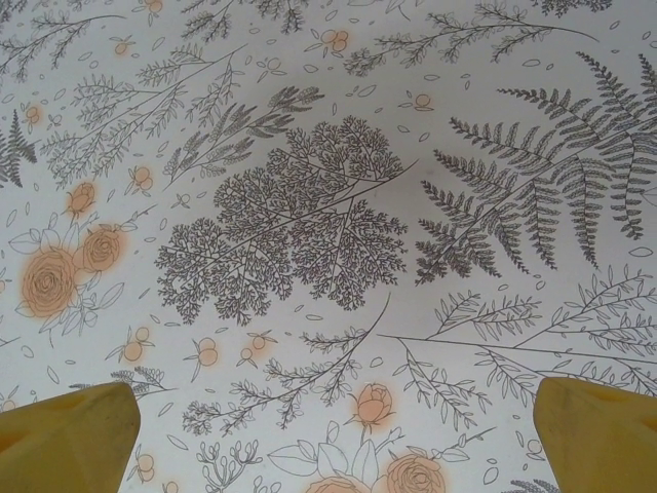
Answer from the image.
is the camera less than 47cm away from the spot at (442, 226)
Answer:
Yes
